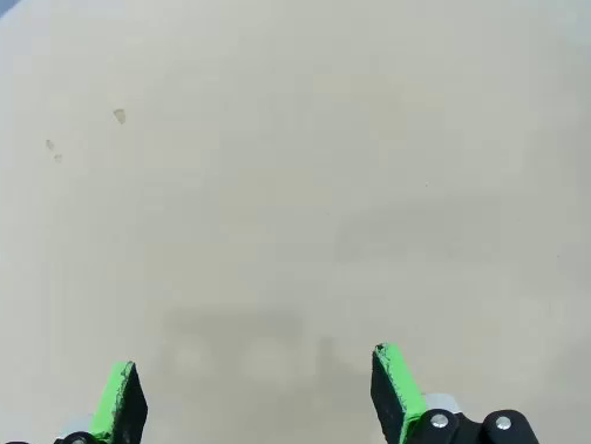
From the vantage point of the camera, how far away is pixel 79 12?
12.28 inches

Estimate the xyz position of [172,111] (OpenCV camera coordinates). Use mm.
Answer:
(-85, -79, 284)

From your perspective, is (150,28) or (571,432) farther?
(150,28)

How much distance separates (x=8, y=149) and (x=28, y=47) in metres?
0.102

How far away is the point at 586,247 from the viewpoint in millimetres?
243

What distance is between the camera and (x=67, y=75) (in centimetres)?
29.8

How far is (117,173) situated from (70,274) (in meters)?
0.078

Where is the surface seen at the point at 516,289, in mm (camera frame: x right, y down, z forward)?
(141, 40, 243)

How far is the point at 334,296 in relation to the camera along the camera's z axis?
251 mm

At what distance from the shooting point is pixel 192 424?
240mm

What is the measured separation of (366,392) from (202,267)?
12.8 centimetres

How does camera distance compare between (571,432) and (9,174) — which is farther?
(9,174)

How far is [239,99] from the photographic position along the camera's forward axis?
28.2 centimetres

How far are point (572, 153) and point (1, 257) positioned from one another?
0.430 metres

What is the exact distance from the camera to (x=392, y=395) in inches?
4.46

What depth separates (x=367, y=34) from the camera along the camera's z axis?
0.933 feet

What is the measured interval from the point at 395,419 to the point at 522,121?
0.239 metres

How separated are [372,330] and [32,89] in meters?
0.326

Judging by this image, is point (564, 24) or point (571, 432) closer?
point (571, 432)

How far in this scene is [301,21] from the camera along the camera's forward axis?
0.953 ft

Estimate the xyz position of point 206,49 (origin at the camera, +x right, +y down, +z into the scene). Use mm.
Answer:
(-64, -128, 292)
